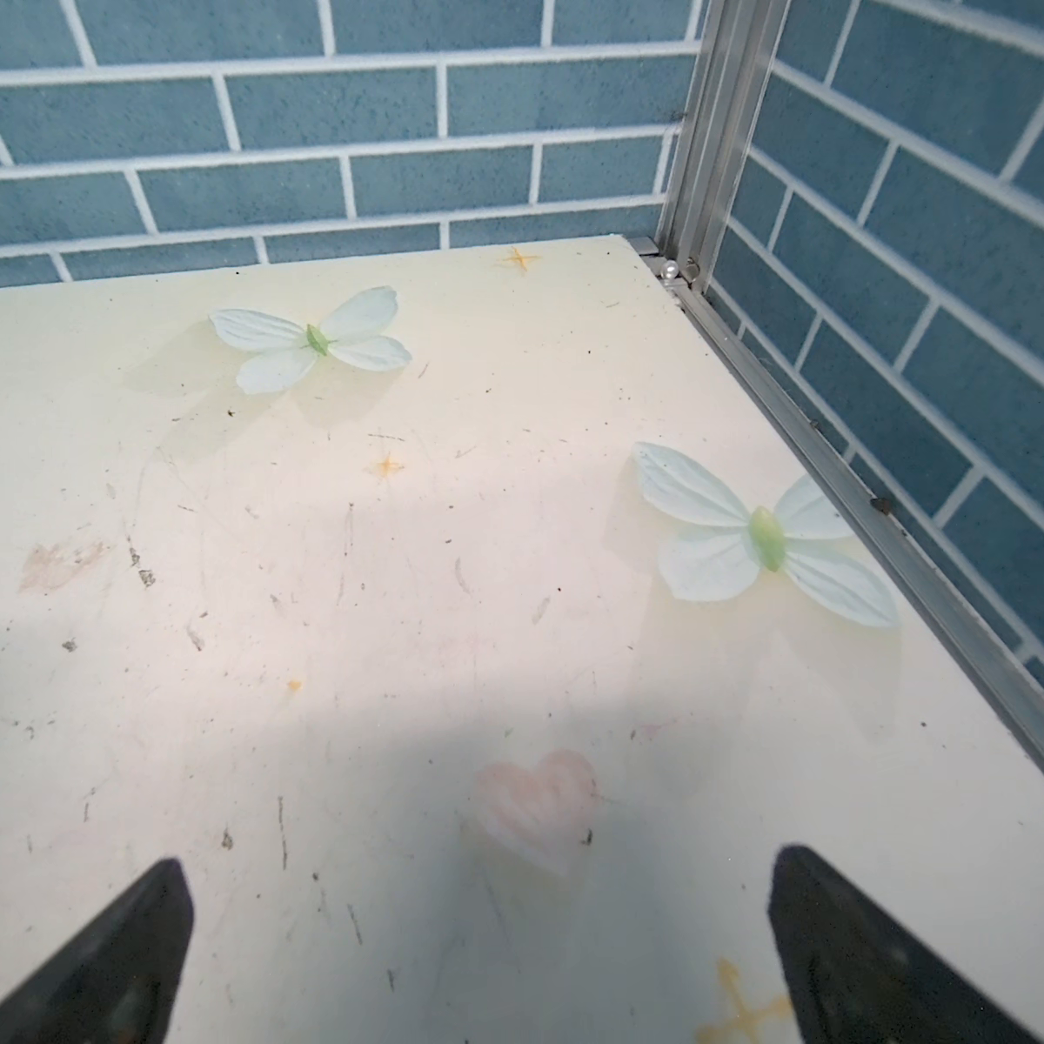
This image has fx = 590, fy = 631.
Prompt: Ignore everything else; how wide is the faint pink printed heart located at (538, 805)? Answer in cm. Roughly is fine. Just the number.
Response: 3

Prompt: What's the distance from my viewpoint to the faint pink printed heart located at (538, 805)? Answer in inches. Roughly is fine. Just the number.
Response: 7

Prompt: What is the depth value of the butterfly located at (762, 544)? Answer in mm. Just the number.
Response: 238

